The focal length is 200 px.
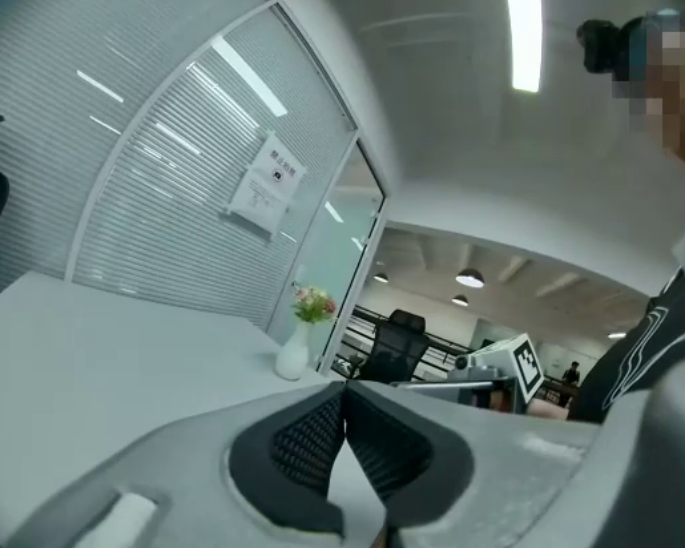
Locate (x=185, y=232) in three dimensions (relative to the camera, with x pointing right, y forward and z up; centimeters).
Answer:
(-69.7, 76.4, 19.3)

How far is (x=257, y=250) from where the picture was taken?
111.5cm

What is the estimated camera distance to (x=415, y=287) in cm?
572.0

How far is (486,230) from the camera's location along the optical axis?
72.21 inches

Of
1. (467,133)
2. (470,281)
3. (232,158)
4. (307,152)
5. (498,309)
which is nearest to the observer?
(232,158)

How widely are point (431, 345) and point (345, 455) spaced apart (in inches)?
65.29

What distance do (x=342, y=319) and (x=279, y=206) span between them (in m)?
1.447

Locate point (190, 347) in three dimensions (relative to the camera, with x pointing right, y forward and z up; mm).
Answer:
(-477, 523, -226)

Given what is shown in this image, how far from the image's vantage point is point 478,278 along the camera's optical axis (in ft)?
10.388

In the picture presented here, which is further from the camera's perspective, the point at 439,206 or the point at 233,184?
the point at 439,206

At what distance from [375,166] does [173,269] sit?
6.242 ft

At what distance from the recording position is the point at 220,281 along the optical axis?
3.163ft

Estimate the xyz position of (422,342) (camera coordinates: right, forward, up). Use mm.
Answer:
(740, 1718, -634)

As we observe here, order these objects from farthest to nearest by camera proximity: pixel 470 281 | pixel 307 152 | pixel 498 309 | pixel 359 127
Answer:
1. pixel 498 309
2. pixel 470 281
3. pixel 359 127
4. pixel 307 152

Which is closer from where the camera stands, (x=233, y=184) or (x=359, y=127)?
(x=233, y=184)

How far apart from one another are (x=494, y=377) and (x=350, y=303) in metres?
2.056

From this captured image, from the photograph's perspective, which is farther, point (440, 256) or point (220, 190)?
point (440, 256)

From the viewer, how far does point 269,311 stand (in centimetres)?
129.4

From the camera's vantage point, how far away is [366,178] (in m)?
1.953

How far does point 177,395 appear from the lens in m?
0.317

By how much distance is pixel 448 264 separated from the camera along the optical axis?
5475 millimetres

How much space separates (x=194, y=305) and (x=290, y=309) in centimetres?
70.0

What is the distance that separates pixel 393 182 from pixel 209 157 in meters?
2.036
